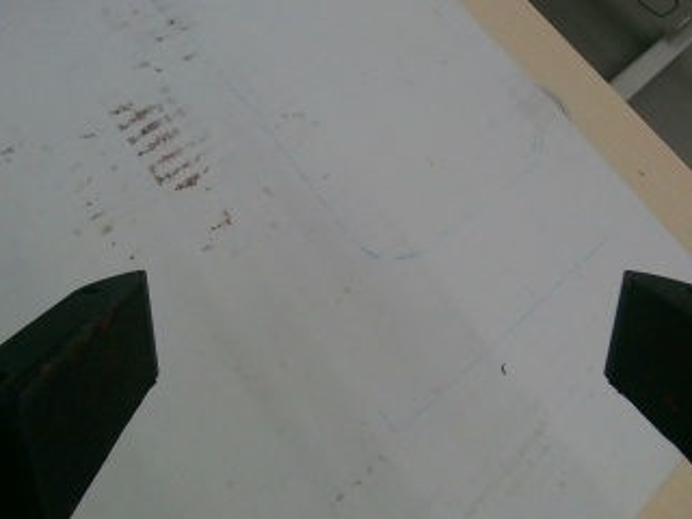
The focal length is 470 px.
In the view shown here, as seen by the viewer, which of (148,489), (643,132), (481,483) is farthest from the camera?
(643,132)

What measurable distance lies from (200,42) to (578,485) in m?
0.369

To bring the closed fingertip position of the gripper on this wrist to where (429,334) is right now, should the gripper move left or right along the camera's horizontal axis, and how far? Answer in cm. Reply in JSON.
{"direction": "right", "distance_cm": 4.4}

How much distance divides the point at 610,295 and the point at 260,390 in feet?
0.787

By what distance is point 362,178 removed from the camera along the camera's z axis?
1.018ft

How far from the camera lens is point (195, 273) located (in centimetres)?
26.7

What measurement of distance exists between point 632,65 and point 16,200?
1432 millimetres

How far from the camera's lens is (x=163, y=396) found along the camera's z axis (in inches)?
9.54

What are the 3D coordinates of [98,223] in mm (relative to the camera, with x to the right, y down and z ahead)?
(-142, -20, 265)

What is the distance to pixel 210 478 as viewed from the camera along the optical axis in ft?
0.770

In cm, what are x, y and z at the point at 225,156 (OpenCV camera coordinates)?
(-7.6, -6.5, 29.5)

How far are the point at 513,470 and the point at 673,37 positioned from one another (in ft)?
4.717

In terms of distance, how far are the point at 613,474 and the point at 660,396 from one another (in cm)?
24.4

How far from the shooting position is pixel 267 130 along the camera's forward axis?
0.308 m

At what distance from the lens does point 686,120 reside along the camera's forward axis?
50.02 inches

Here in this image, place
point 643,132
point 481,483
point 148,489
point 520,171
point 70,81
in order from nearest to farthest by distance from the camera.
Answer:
point 148,489, point 481,483, point 70,81, point 520,171, point 643,132

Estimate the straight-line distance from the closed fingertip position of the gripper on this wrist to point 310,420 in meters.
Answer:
0.165

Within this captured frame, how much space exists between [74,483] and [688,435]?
97 millimetres

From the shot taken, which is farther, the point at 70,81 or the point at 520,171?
the point at 520,171

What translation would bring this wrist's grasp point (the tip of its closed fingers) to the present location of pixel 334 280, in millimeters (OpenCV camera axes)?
(-13, 6, 170)

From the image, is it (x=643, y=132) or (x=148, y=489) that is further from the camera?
(x=643, y=132)

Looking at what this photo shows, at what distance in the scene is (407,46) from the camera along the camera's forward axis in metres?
0.357

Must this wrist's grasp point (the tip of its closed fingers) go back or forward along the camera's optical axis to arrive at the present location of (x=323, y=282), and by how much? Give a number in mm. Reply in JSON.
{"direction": "forward", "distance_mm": 169}

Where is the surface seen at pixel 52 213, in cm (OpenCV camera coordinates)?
(-16.6, -2.6, 26.1)

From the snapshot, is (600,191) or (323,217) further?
(600,191)

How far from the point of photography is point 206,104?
0.305 meters

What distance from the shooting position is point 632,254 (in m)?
0.336
